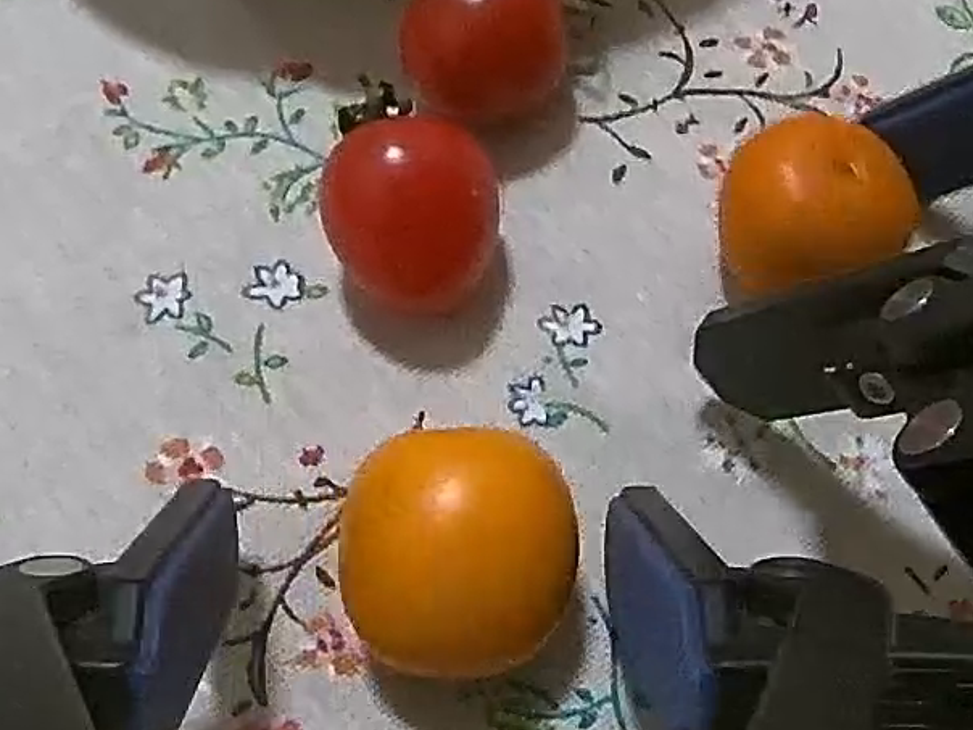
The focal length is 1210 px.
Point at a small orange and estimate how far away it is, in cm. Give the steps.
Position in the image: (453, 566)
Edges: (458, 429), (458, 677)
Size in pixels = 677 - 429 = 248 px
Physical size ≈ 3.1 cm
Depth = focal length × physical size / size in pixels = 1210 × 3.1 / 248 = 15.1 cm
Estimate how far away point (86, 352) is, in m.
0.187
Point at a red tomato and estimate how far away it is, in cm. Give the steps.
Position in the image: (480, 42)
Edges: (400, 37), (566, 37)
Size in pixels = 566 - 400 = 166 px
Physical size ≈ 2.7 cm
Depth = focal length × physical size / size in pixels = 1210 × 2.7 / 166 = 19.7 cm
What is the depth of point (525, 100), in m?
0.199
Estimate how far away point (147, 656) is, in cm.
10.4
